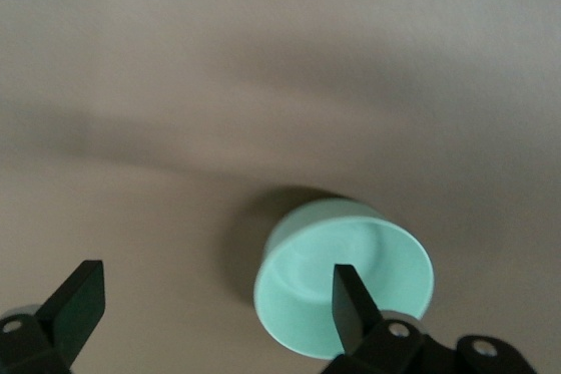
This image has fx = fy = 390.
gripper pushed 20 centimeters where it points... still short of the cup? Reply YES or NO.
NO
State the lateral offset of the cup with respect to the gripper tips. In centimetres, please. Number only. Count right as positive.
12.2
